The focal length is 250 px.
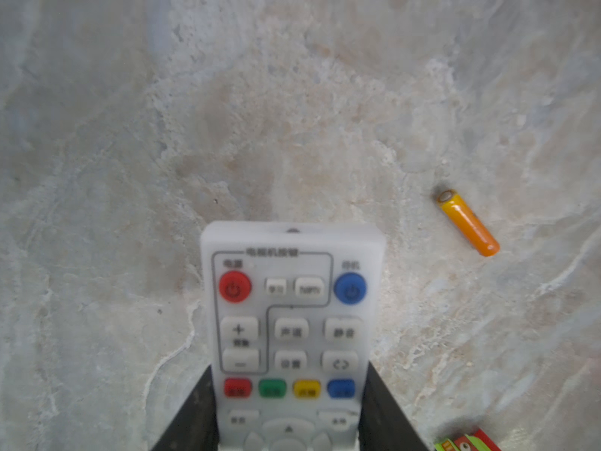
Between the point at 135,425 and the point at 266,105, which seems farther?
the point at 135,425

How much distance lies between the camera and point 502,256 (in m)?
0.157

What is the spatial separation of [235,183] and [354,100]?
0.066 m

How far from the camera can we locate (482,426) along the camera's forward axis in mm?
189

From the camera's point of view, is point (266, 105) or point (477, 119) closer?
point (266, 105)

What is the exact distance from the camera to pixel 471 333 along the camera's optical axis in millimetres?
167

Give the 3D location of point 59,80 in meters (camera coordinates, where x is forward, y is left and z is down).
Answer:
(0.096, 0.097, -0.054)

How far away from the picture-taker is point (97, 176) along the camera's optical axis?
0.349 ft

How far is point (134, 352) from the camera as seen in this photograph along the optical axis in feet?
0.418

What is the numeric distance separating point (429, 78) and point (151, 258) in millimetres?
156

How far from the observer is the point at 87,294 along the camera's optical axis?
0.382 ft

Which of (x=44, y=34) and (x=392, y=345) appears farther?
(x=392, y=345)

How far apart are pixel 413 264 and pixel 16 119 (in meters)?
0.196

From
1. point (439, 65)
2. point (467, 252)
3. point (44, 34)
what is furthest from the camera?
point (467, 252)

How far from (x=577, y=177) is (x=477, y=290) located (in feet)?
0.262

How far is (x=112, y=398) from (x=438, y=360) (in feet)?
0.644

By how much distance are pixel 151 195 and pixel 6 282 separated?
0.078m

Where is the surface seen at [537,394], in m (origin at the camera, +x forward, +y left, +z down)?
(0.192, -0.172, 0.115)

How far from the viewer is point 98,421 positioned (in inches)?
5.20

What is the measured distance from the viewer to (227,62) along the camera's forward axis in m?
0.107

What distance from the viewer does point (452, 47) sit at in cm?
12.4

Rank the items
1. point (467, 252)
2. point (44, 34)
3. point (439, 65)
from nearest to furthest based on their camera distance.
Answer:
point (44, 34)
point (439, 65)
point (467, 252)

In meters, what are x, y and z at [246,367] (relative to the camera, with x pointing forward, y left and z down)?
(0.072, 0.016, 0.039)
